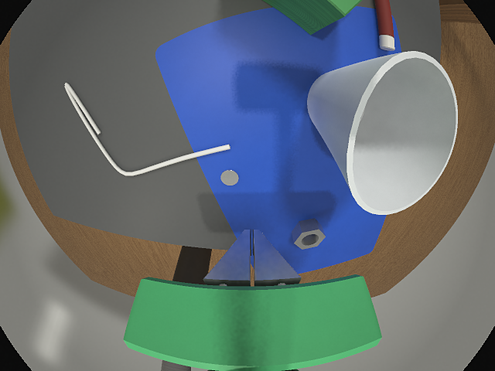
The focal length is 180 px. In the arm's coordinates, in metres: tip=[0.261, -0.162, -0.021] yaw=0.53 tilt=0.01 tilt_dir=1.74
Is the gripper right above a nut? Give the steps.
Nut: pixel (306, 229)
Where the gripper would land: (251, 191)
Gap right in the picture: about 0.069 m
Gap up in the picture: about -0.049 m
Picture right, in the arm's axes = (cos(yaw), sin(yaw)) = (cos(0.53), sin(0.53)) = (0.863, 0.506)
Picture up, in the arm's axes = (-sin(yaw), cos(yaw)) = (-0.506, 0.863)
Move = gap right * picture right + gap up * picture up = 0.069 * (0.863, 0.506) + (-0.049) * (-0.506, 0.863) = (0.084, -0.007) m
Target = tip + move = (0.261, -0.162) + (0.084, -0.007) = (0.345, -0.169) m
Distance to move = sqrt(0.084^2 + (-0.007)^2) = 0.084 m
Lined up (within 0.02 m)? 0.084 >= 0.02, so no
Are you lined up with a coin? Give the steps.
Coin: pixel (229, 177)
Where the gripper would land: (251, 191)
Gap right in the picture: about -0.023 m
Gap up in the picture: about 0.020 m
Picture right, in the arm's axes = (cos(yaw), sin(yaw)) = (cos(0.53), sin(0.53)) = (0.863, 0.506)
Picture up, in the arm's axes = (-sin(yaw), cos(yaw)) = (-0.506, 0.863)
Move = gap right * picture right + gap up * picture up = -0.023 * (0.863, 0.506) + 0.020 * (-0.506, 0.863) = (-0.030, 0.006) m
Target = tip + move = (0.261, -0.162) + (-0.030, 0.006) = (0.231, -0.156) m
Distance to move = sqrt((-0.030)^2 + 0.006^2) = 0.031 m
Lined up (within 0.02 m)? 0.031 >= 0.02, so no
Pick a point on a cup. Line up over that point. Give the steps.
Cup: pixel (387, 127)
Where the gripper would land: (251, 191)
Gap right in the picture: about 0.117 m
Gap up in the picture: about 0.093 m
Picture right, in the arm's axes = (cos(yaw), sin(yaw)) = (cos(0.53), sin(0.53)) = (0.863, 0.506)
Picture up, in the arm's axes = (-sin(yaw), cos(yaw)) = (-0.506, 0.863)
Move = gap right * picture right + gap up * picture up = 0.117 * (0.863, 0.506) + 0.093 * (-0.506, 0.863) = (0.054, 0.139) m
Target = tip + move = (0.261, -0.162) + (0.054, 0.139) = (0.315, -0.023) m
Distance to move = sqrt(0.054^2 + 0.139^2) = 0.149 m
Lined up before moving (within 0.02 m)? 0.149 >= 0.02, so no
